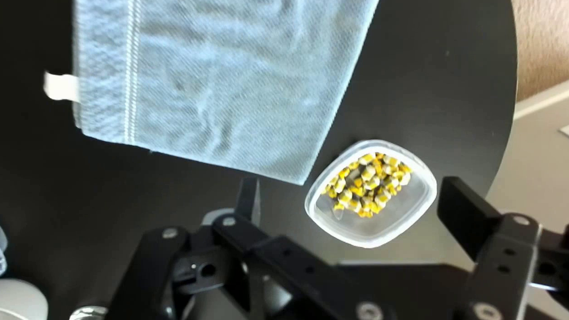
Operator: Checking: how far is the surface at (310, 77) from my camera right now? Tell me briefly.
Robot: About 0.443 metres from the camera.
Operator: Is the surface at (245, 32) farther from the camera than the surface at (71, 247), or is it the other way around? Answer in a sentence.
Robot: That would be the surface at (71, 247).
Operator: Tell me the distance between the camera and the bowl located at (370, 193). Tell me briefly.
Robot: About 0.535 metres from the camera.
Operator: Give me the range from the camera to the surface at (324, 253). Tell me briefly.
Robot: Close to 0.612 metres.
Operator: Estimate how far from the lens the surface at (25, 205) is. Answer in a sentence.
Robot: Its depth is about 0.516 metres.
